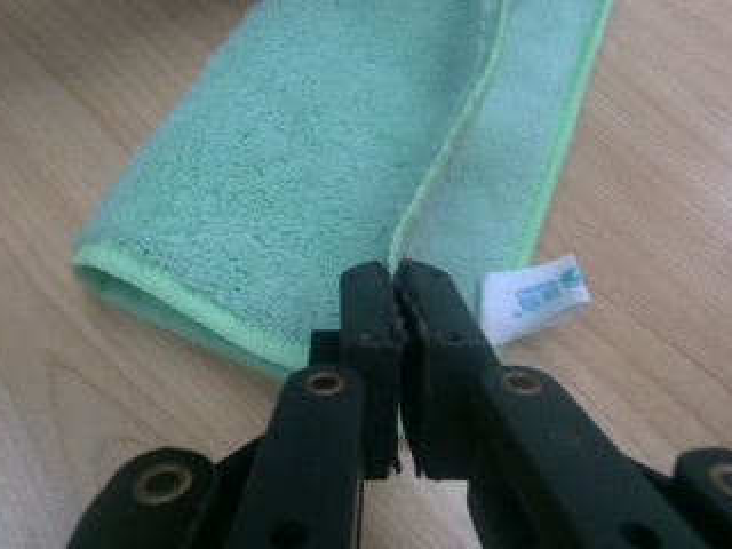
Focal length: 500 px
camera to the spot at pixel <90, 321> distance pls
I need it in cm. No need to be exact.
14 cm.

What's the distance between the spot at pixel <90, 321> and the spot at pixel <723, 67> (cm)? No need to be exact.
25 cm.

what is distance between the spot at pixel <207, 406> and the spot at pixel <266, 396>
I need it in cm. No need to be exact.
2 cm.

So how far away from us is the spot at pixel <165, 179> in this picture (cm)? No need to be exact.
15 cm.

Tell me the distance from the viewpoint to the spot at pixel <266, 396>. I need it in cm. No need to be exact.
13 cm.

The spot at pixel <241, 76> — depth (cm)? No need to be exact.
18 cm.

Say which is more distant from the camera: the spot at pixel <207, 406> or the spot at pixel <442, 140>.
The spot at pixel <442, 140>.

